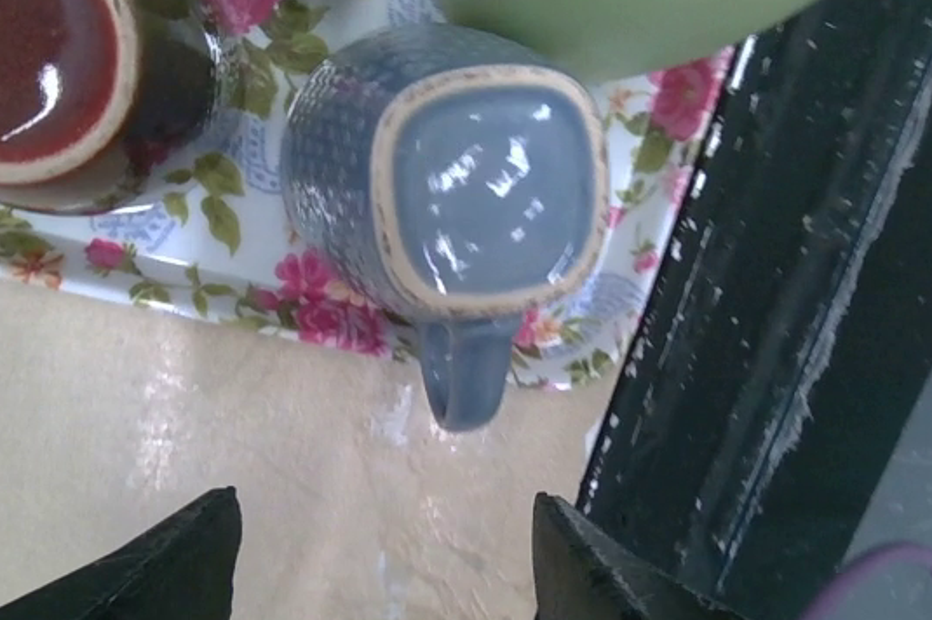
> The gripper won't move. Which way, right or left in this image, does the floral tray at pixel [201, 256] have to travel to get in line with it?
right
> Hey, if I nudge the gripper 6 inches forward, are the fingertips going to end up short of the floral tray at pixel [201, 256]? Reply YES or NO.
NO.
